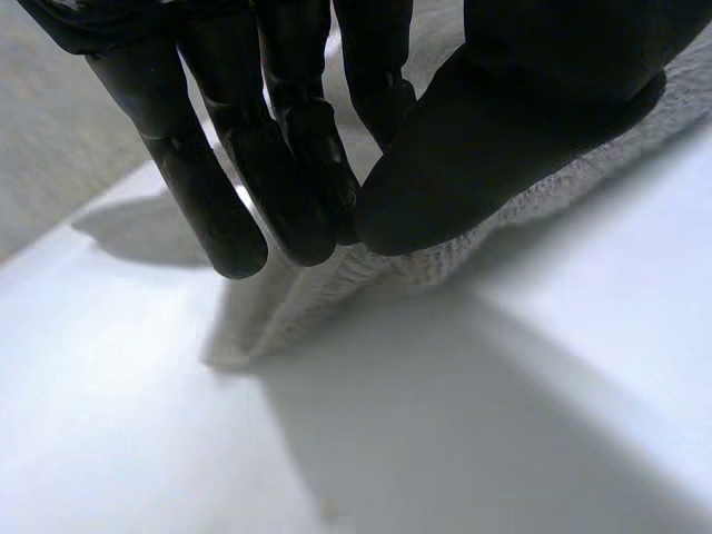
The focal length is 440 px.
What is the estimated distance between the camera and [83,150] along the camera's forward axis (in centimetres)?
56.0

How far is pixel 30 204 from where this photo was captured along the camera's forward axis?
0.556 m

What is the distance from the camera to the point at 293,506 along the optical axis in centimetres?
12.7

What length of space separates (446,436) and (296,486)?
4.8 centimetres

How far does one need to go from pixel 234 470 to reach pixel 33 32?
587 millimetres

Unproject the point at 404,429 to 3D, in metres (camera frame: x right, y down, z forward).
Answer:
(0.014, 0.047, 0.130)

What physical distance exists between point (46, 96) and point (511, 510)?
2.112ft

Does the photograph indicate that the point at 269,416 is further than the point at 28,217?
No

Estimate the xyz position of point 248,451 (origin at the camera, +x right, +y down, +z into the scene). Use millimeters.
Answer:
(-37, 61, 148)

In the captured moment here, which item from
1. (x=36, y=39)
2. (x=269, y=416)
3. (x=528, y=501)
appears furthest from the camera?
(x=36, y=39)

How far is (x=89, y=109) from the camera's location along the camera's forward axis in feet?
1.791

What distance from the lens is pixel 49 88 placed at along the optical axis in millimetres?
520

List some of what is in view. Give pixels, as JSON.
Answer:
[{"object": "towel", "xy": [334, 289]}]

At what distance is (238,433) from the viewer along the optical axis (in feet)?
0.510

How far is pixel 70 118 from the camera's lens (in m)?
0.540

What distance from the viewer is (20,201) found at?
0.550 metres

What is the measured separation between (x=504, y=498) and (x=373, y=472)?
3.6 centimetres

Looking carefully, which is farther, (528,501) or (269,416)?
(269,416)
